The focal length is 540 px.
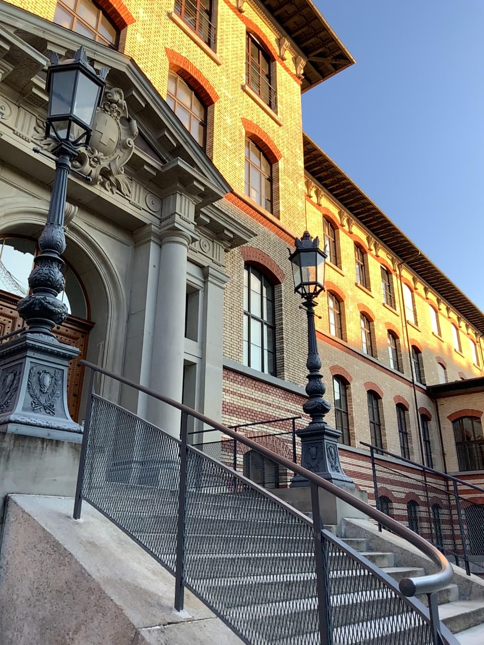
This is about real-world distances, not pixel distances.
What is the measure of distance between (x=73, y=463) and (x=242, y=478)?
1.80 m

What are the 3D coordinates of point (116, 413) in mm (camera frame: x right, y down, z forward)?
(-810, 632, 3471)

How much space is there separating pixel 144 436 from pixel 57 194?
2609 millimetres

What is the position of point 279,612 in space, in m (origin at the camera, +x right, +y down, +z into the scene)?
(0.15, 1.18, 2.13)

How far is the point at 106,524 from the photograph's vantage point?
3305mm

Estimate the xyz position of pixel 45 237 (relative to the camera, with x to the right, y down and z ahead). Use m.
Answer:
(-1.68, -0.68, 4.59)

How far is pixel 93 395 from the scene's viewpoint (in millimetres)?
3676

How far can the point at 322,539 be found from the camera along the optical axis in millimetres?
2043

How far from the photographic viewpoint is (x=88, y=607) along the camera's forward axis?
8.66ft

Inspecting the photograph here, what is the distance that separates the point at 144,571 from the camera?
285 cm

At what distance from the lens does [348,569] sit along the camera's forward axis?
1.90 meters

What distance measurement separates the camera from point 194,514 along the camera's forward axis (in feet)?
8.91

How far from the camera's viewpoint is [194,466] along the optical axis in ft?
9.14

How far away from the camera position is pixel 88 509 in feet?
11.3

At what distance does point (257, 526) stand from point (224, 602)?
1.28 ft
